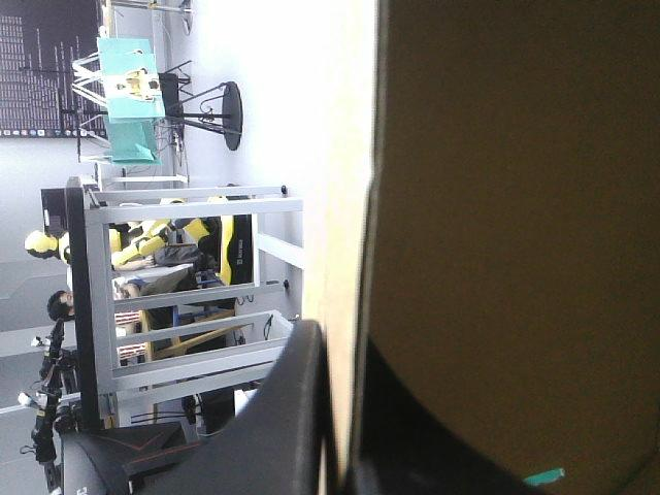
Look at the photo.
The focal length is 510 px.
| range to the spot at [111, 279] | 1.69 m. |
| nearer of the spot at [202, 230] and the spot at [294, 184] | The spot at [294, 184]. |
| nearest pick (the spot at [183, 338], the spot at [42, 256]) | The spot at [183, 338]. |
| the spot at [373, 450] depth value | 0.07 m. |
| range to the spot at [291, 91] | 2.47 m. |
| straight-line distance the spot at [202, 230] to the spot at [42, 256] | 0.99 m. |
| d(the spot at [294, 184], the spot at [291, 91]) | 0.45 m. |
